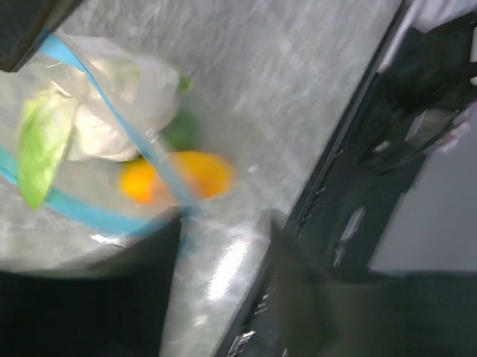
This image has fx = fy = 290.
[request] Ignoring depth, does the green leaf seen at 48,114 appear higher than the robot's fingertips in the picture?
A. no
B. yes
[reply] B
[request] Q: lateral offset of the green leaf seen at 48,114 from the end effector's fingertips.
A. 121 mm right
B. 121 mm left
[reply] B
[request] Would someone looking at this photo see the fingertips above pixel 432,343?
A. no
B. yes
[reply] B
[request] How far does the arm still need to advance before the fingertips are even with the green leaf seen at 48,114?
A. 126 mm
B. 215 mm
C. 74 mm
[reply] C
